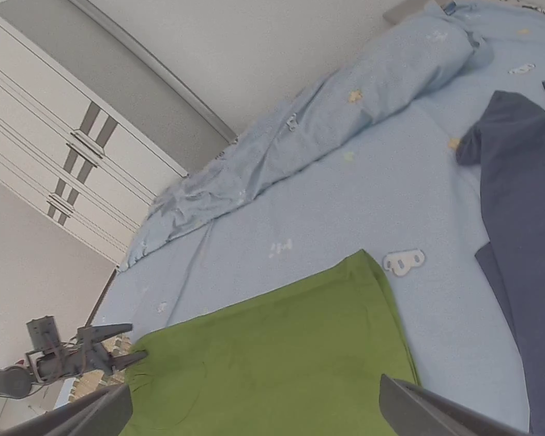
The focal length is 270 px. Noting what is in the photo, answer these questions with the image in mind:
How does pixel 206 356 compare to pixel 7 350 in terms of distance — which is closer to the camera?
pixel 206 356

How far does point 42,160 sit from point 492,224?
226.5cm

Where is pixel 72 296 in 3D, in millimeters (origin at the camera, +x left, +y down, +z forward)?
(2491, 915, 2706)

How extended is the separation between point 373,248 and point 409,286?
79mm

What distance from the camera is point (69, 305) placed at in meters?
2.63

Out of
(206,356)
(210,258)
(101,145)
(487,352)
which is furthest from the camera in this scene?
(101,145)

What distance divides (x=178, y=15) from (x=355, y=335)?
1739mm

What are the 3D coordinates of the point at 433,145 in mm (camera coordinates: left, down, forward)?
(-250, -117, 386)

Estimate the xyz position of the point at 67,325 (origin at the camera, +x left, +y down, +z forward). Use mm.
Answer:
(2495, 1244, 2533)

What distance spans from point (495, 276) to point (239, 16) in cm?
159.7

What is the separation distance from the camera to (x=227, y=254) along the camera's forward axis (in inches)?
23.65

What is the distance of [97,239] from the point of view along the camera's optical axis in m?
2.10

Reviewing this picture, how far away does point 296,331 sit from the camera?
32.1 centimetres

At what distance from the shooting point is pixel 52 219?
1.99 metres

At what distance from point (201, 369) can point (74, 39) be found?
1.76 metres

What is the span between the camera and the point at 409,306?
0.852 feet

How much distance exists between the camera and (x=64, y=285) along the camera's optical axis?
267.7 cm

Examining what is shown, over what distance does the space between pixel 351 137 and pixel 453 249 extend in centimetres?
36.5

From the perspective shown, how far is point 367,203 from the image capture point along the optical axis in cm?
40.7

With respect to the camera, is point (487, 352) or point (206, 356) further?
point (206, 356)

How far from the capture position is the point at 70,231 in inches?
81.49

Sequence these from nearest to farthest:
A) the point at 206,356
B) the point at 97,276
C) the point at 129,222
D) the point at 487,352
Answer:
1. the point at 487,352
2. the point at 206,356
3. the point at 129,222
4. the point at 97,276

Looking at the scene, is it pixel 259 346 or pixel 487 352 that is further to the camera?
pixel 259 346
